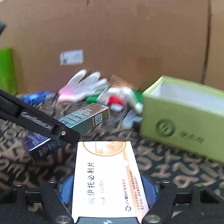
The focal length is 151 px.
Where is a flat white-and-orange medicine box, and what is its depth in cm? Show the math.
Pixel: (107, 177)
Edge pixels: (73, 181), (141, 182)
Apparent span = √((141 − 73)² + (182 − 181)²) = 68 px
Actual span ≈ 4.7 cm
Depth = focal length × actual span / apparent span = 151 × 4.7 / 68 = 10.4 cm
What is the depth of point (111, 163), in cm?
11.4
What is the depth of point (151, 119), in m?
0.232
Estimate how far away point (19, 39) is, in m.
0.402
